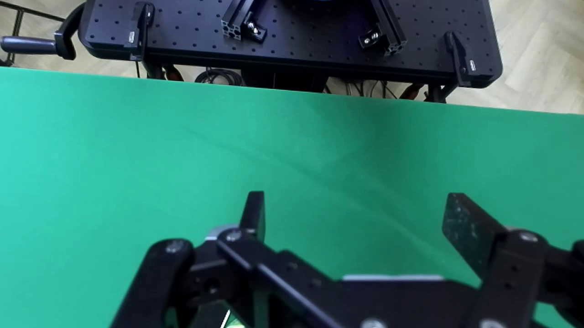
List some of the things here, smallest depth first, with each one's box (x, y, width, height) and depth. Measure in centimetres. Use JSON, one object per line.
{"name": "black clamp", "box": [124, 2, 31, 60], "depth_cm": 50.9}
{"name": "black aluminum profile", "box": [221, 0, 46, 43], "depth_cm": 51.2}
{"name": "black aluminum profile", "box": [359, 0, 48, 56], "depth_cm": 52.0}
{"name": "black clamp", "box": [444, 31, 35, 56], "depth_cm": 52.2}
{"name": "black perforated metal platform", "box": [79, 0, 423, 87], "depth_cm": 54.1}

